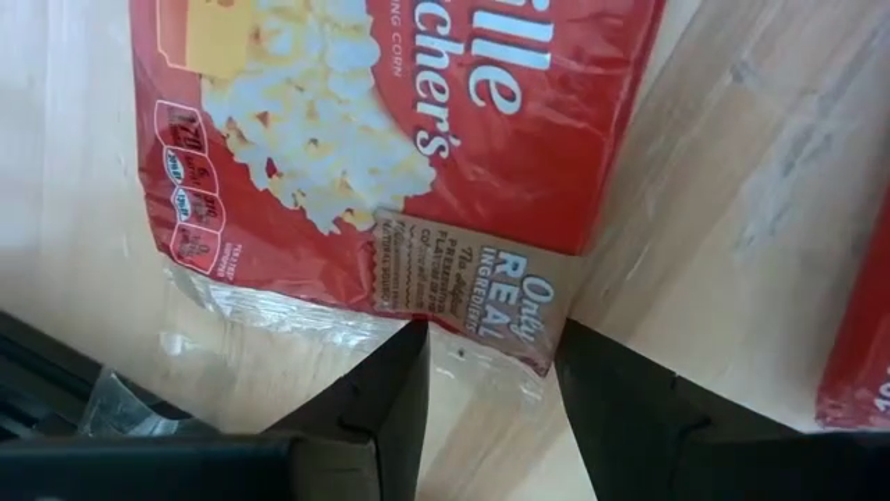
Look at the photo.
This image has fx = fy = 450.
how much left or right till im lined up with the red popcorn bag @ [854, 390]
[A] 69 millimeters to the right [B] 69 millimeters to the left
A
